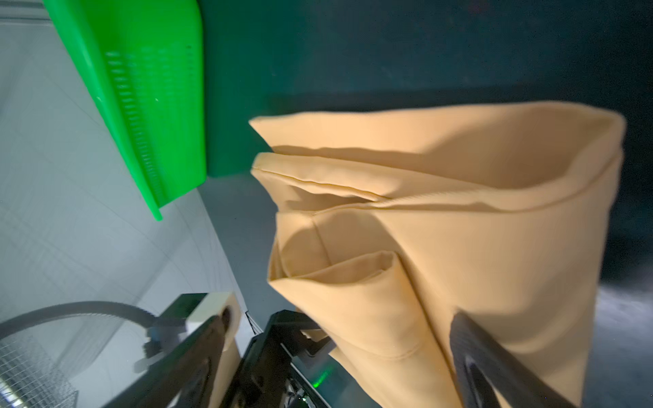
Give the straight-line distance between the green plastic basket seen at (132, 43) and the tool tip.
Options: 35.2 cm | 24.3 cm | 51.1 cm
24.3 cm
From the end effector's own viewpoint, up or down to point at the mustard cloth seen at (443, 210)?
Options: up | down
up
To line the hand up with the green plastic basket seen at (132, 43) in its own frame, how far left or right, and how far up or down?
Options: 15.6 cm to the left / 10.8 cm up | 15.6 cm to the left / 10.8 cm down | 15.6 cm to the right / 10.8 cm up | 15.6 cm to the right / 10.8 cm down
15.6 cm to the left / 10.8 cm up
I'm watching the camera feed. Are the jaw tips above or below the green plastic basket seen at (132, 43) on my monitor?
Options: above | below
below
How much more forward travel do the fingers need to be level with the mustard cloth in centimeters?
1.5 cm
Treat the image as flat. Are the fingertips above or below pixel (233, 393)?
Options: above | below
above
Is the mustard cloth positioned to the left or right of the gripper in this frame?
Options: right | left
right
